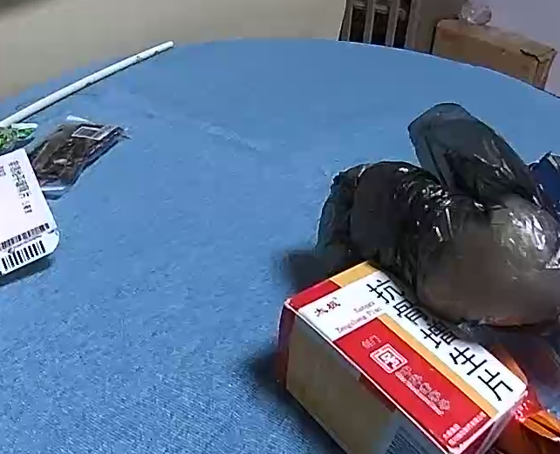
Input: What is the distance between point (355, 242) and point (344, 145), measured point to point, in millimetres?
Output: around 199 mm
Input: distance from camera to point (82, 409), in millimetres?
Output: around 197 mm
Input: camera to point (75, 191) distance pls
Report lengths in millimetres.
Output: around 336 mm
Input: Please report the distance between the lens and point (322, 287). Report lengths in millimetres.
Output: around 198 mm
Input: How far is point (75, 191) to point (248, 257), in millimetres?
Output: around 134 mm
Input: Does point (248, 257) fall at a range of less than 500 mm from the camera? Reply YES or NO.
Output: YES
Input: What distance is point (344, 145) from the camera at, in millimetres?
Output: around 409 mm
